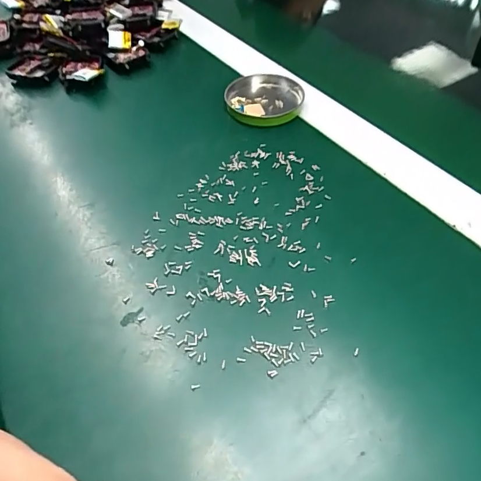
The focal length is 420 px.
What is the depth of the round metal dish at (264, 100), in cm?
35.5
